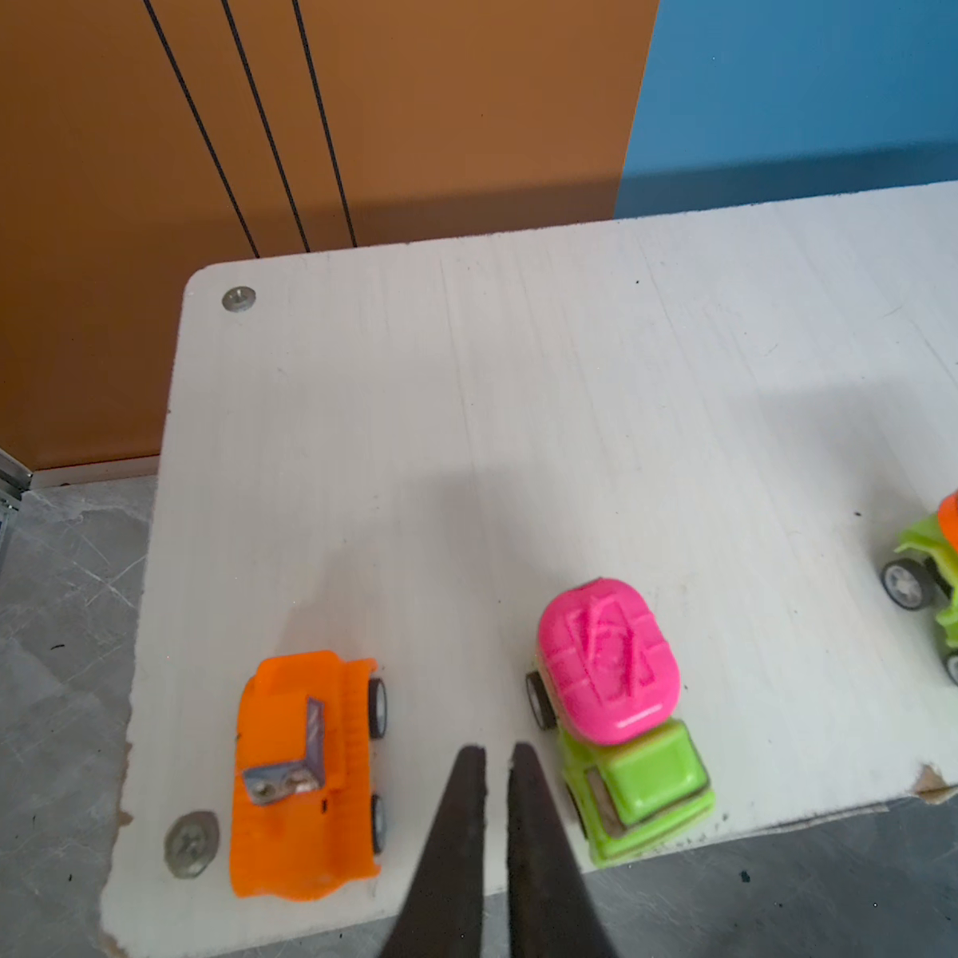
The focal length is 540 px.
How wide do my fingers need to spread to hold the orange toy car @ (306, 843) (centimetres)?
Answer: The orange toy car @ (306, 843): about 2.8 cm.
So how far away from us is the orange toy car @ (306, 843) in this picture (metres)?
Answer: About 0.109 m.
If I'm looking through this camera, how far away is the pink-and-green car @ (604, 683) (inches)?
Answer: Maybe 4.1 in.
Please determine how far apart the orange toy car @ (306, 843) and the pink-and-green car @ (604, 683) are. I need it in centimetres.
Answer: They're about 6.8 cm apart.
